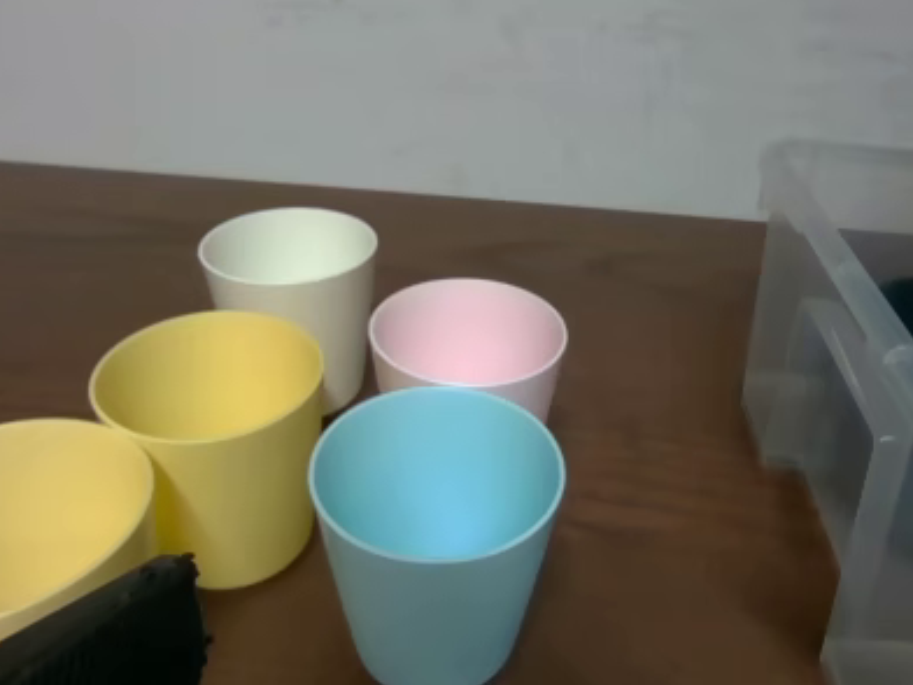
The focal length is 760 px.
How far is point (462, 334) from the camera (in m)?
0.369
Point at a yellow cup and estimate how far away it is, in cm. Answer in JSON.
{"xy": [203, 387], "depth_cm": 31.3}
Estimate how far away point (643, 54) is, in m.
0.539
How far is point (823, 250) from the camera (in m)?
0.289
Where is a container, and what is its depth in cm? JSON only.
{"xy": [893, 406], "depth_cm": 23.0}
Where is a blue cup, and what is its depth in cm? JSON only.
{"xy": [436, 464], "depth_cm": 27.9}
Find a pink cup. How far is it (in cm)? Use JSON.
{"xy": [462, 332], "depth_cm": 36.9}
